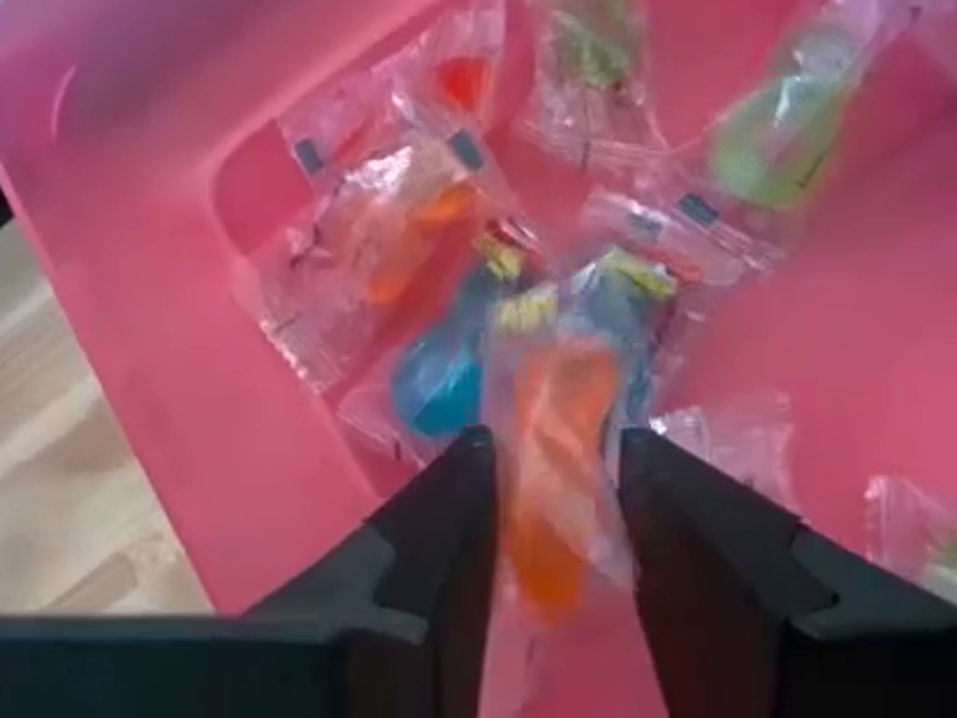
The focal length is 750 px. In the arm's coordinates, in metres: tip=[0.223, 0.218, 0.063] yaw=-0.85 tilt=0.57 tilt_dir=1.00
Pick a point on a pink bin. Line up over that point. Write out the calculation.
Pink bin: pixel (89, 114)
Going straight down, the gripper lands at: (587, 466)
Gap right in the image ≈ -0.103 m
Gap up in the image ≈ 0.075 m
Image right, in the arm's axes = (cos(yaw), sin(yaw)) = (cos(-0.85), sin(-0.85)) = (0.660, -0.751)
Image up, in the arm's axes = (-sin(yaw), cos(yaw)) = (0.751, 0.660)
Move = gap right * image right + gap up * image up = -0.103 * (0.660, -0.751) + 0.075 * (0.751, 0.660) = (-0.012, 0.127) m
Goal = tip + move = (0.223, 0.218) + (-0.012, 0.127) = (0.211, 0.345) m
Length of the move = sqrt((-0.012)^2 + 0.127^2) = 0.128 m
Lined up to begin with (within 0.02 m)? 0.128 >= 0.02, so no
